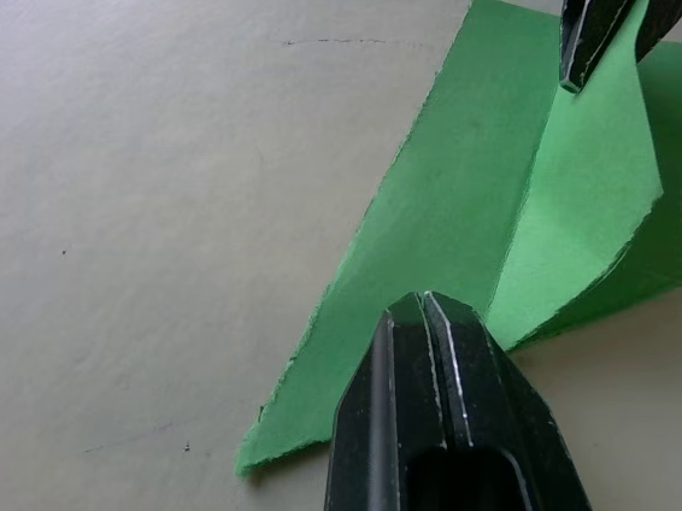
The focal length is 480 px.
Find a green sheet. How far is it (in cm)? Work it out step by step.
Position in the image: (531, 201)
Edges: (374, 197), (598, 315)
Apparent size = √((598 - 374)² + (315 - 197)²) = 253 px
True size ≈ 5.8 cm
Distance = focal length · true size / apparent size = 480 · 5.8 / 253 = 11.0 cm
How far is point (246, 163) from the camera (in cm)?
12.4
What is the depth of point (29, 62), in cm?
15.4
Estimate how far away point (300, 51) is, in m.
0.146
